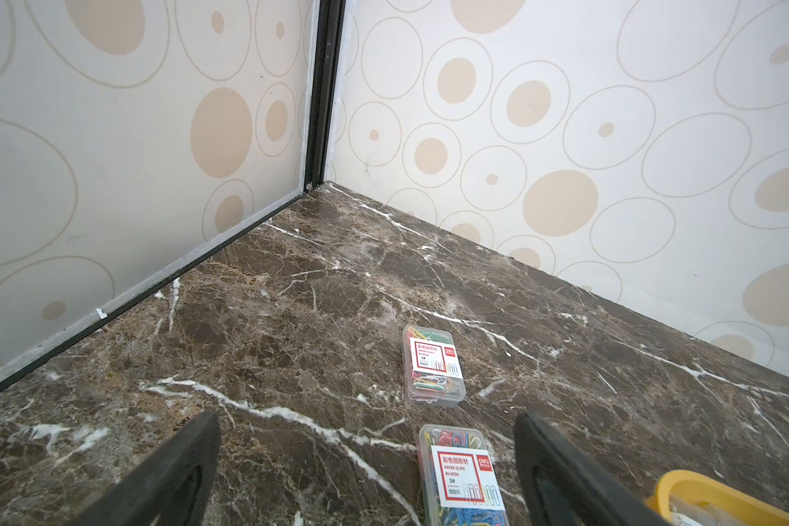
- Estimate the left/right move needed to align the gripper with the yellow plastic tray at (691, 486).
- 22.3 centimeters to the right
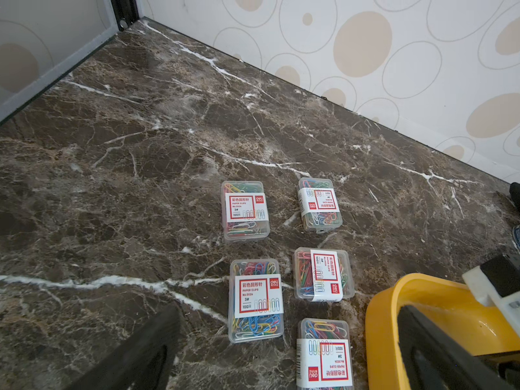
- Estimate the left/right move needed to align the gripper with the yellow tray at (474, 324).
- 26.7 centimeters to the right
